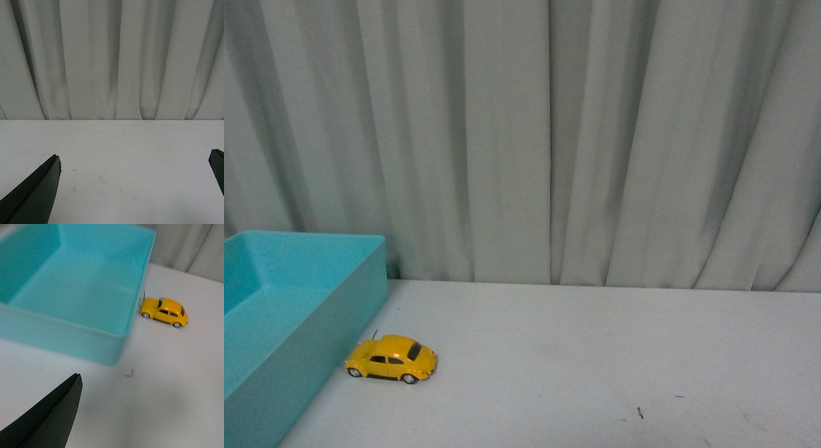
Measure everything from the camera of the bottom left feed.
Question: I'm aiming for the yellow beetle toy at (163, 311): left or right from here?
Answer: right

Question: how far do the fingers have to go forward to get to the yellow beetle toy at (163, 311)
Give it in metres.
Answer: 0.29

